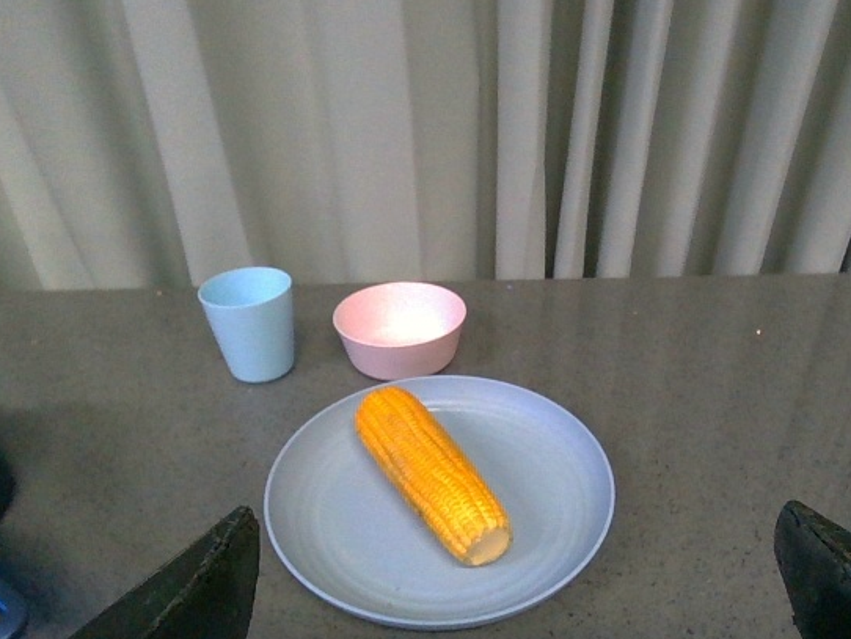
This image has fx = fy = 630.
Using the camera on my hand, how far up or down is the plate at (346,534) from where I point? down: 21.3 cm
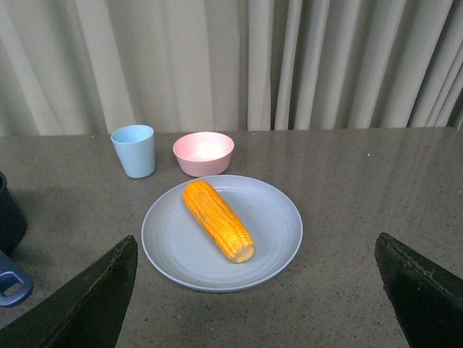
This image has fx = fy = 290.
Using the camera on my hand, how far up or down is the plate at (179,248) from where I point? down: 21.4 cm
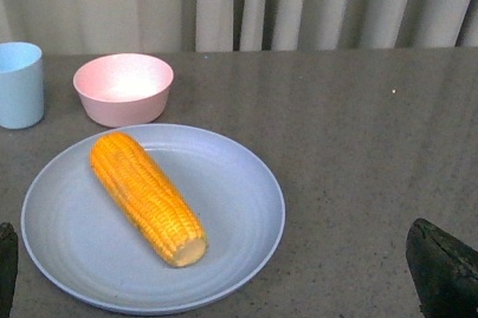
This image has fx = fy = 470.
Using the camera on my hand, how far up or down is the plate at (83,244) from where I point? down: 21.3 cm
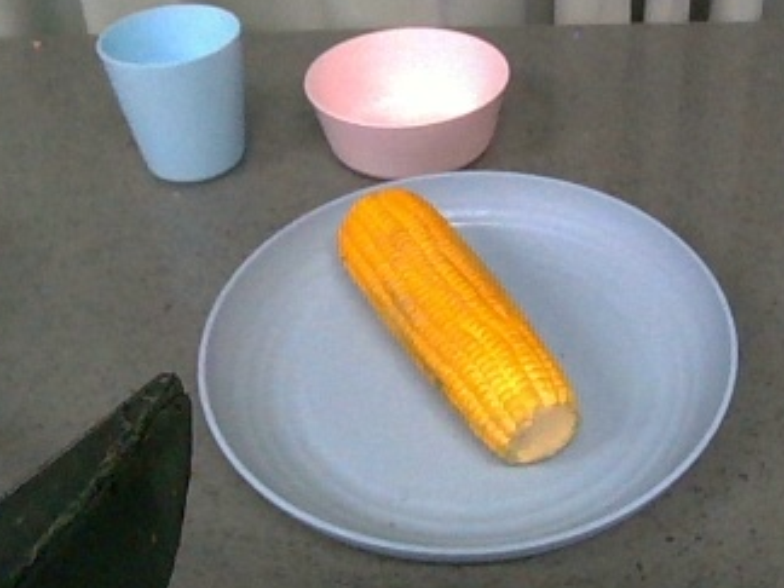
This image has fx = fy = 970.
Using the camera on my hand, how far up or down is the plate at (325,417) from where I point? down: 21.3 cm
